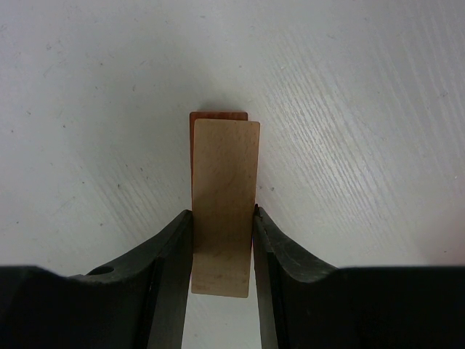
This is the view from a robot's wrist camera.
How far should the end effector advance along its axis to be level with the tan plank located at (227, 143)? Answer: 1.6 centimetres
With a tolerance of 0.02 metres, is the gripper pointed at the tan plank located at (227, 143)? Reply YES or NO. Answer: NO
